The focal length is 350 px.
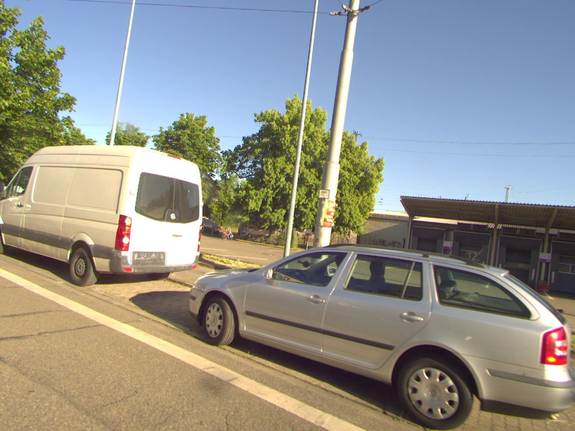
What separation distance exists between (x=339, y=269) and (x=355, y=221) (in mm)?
29418

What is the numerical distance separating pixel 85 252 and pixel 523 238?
27.6 metres

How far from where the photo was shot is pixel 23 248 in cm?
756

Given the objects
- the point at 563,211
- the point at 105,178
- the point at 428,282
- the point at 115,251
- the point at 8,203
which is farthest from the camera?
the point at 563,211

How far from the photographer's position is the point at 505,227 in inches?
1012

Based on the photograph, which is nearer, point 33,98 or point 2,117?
point 2,117

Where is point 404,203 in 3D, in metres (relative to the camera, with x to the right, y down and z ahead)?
(8.77, -0.82, 26.89)

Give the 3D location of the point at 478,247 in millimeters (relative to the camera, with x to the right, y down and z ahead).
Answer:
(14533, 2369, 27307)

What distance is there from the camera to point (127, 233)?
19.5 feet

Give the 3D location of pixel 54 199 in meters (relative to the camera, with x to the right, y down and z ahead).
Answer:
(-4.75, -0.31, 7.10)

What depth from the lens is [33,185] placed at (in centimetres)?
757

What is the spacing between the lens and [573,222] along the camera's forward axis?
23373mm

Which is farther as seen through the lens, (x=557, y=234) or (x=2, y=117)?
(x=557, y=234)

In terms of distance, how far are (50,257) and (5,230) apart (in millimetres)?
2095

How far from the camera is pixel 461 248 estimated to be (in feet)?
91.5

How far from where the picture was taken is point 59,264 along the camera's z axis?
834 cm

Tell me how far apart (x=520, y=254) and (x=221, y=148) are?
2819 centimetres

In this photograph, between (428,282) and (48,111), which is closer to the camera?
(428,282)

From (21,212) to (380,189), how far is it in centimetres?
3332

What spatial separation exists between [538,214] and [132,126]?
38.8 metres

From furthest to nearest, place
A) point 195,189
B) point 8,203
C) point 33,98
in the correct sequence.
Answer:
1. point 33,98
2. point 8,203
3. point 195,189

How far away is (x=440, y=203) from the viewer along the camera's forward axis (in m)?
25.7

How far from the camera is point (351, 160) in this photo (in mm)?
34541
